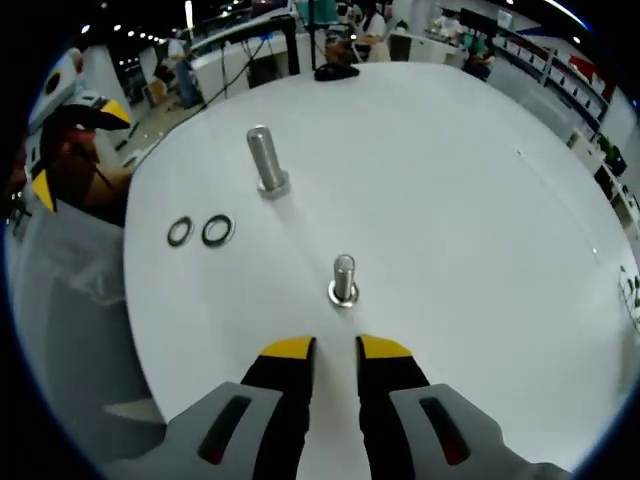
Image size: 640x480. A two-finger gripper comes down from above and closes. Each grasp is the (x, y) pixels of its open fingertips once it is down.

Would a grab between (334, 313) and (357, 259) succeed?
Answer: Yes

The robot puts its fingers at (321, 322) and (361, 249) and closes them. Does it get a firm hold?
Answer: Yes

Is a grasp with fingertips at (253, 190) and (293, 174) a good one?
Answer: No

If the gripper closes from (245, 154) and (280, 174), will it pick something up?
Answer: Yes

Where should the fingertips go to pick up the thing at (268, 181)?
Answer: [[232, 173], [301, 154]]

